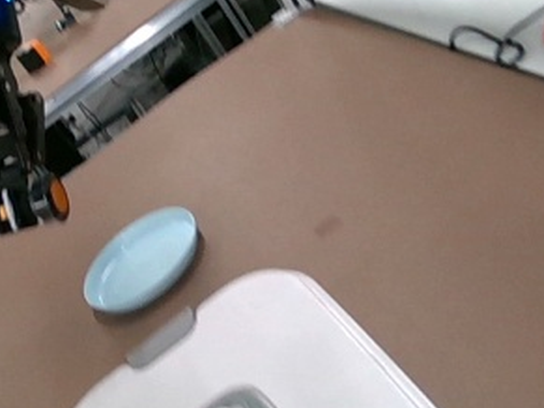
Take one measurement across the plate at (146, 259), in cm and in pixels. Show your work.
True span ≈ 18.4 cm
Edge pixels: (96, 309), (191, 214)
Apparent span = √((191 − 96)² + (309 − 214)²) = 134 px
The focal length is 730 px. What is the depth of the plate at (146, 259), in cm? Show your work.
Distance from the camera = focal length × true span / apparent span = 730 × 18.4 / 134 = 100.2 cm
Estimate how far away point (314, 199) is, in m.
0.887
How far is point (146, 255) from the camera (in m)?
1.011
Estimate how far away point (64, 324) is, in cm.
101.5
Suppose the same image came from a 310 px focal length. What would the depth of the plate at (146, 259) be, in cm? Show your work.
Distance from the camera = focal length × true span / apparent span = 310 × 18.4 / 134 = 42.6 cm
